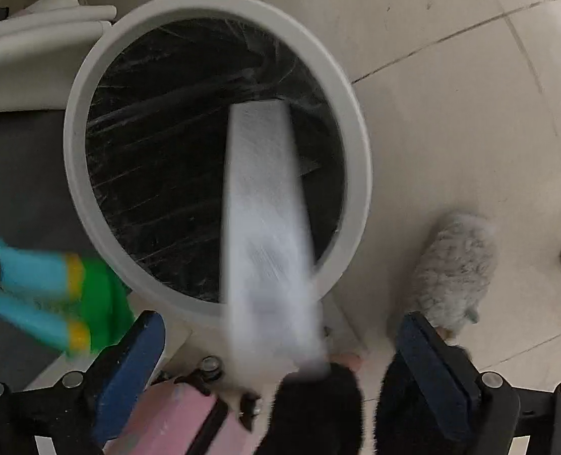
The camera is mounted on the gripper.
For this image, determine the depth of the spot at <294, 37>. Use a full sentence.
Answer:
From the viewpoint of this photo, the spot at <294, 37> is 13.4 cm away.
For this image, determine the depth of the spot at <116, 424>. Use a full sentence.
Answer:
From the viewpoint of this photo, the spot at <116, 424> is 6.2 cm away.
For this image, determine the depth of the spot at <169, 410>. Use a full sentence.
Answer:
From the viewpoint of this photo, the spot at <169, 410> is 52.7 cm away.
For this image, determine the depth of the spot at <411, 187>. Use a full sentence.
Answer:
From the viewpoint of this photo, the spot at <411, 187> is 39.6 cm away.
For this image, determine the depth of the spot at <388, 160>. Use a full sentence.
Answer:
From the viewpoint of this photo, the spot at <388, 160> is 39.1 cm away.
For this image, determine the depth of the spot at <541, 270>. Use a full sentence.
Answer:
From the viewpoint of this photo, the spot at <541, 270> is 37.4 cm away.
